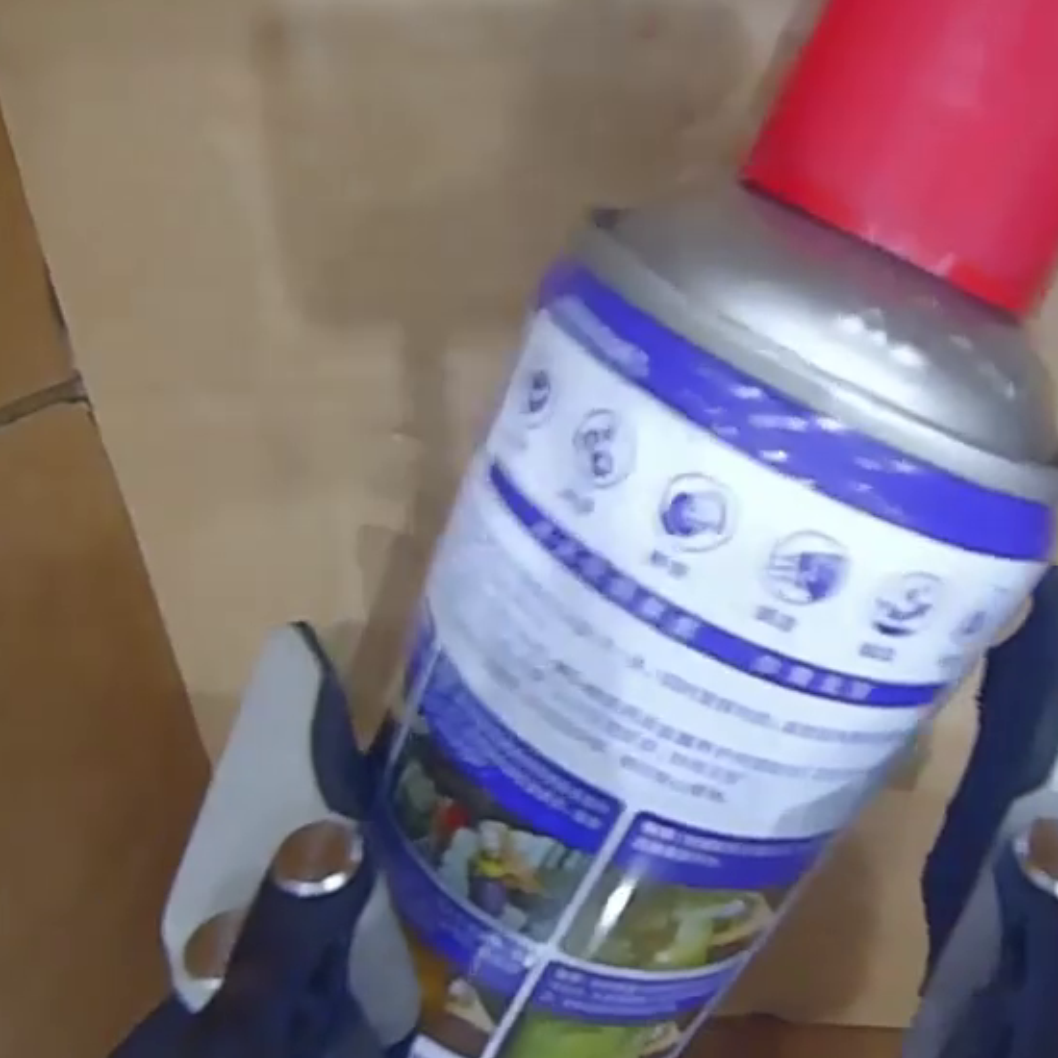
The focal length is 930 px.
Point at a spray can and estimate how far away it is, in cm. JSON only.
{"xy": [768, 478], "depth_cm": 7.1}
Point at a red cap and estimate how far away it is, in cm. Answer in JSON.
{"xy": [964, 97], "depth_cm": 7.2}
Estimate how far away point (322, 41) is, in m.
0.120
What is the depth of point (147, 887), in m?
0.164
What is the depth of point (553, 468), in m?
0.077
